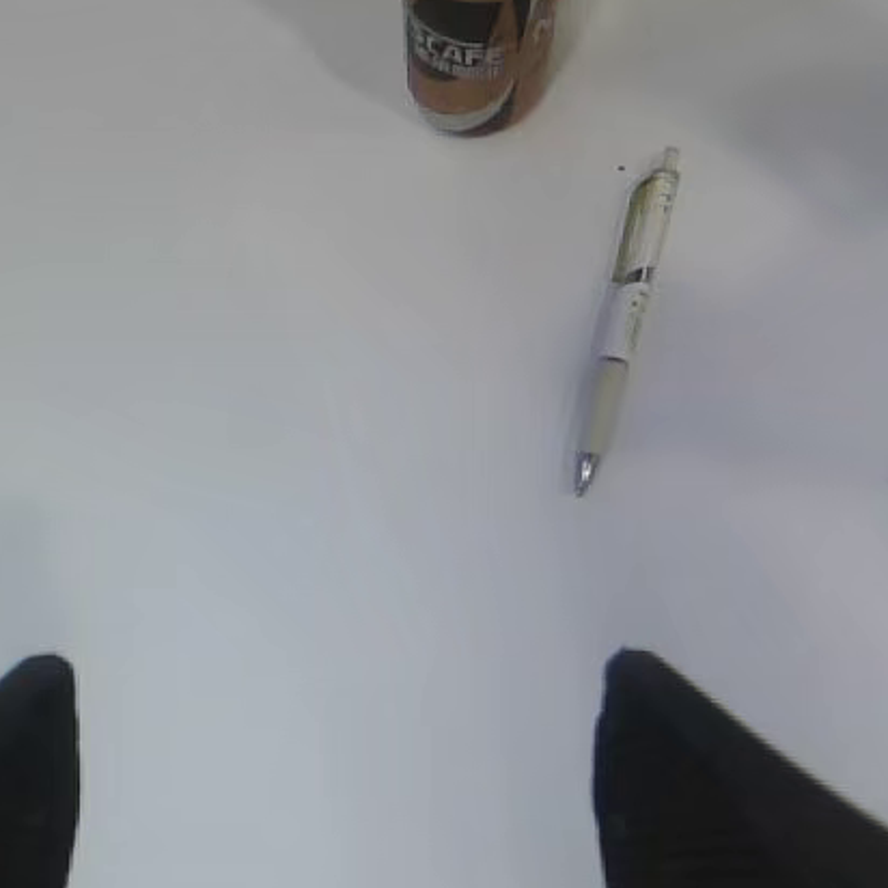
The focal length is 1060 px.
Do you need to move left to be aligned with the bottle at <479, 22>?
no
how far is the pen at <651, 199> away from the gripper tips
around 35.4 centimetres
What is the forward (approach-axis) distance from the jaw tips to the bottle at <479, 22>?
around 30.1 centimetres
